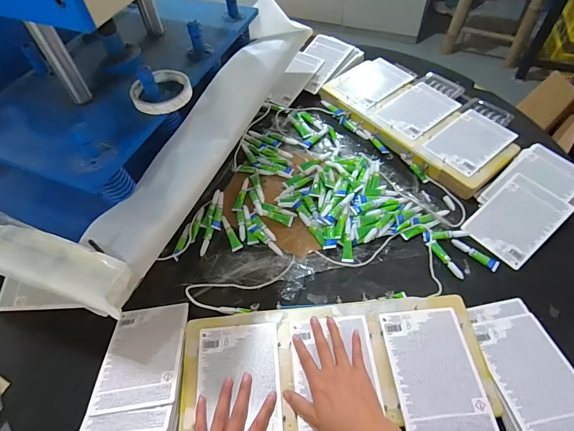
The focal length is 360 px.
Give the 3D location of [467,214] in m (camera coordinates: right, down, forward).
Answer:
(0.343, -0.002, 0.680)

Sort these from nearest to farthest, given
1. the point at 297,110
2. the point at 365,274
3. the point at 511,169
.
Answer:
the point at 365,274 → the point at 511,169 → the point at 297,110

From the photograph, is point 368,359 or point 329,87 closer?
point 368,359

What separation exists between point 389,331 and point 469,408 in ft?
0.434

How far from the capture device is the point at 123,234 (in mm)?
479

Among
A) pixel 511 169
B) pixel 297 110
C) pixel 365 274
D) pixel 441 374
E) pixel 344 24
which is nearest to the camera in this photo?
pixel 441 374

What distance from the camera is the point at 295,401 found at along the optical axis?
0.463 metres

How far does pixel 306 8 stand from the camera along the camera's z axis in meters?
2.464

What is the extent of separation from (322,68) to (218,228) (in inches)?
19.76

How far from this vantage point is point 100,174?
47.3 centimetres

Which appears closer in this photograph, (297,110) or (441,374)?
(441,374)

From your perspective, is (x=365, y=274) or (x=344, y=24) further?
(x=344, y=24)

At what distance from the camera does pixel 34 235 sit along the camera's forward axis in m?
0.482

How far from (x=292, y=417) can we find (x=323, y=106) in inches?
26.37

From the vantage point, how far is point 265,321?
21.33 inches

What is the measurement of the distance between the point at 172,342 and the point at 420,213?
1.597 ft

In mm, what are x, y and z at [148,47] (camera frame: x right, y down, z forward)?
(-250, -302, 643)

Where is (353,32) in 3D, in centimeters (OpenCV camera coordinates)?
(46.1, -127.6, 249.2)

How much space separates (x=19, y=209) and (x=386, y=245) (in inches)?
23.02

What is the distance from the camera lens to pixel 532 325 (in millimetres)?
554

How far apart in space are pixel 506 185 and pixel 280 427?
0.593 m

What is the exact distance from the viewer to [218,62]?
2.072 feet

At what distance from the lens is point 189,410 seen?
477 millimetres
